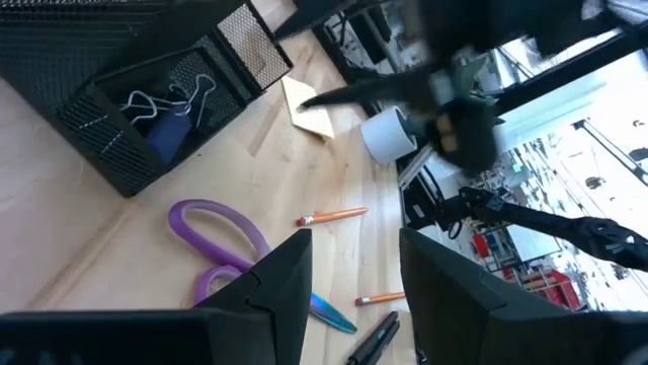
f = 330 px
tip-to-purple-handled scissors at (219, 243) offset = 89 mm left, 66 mm down, 112 mm forward.
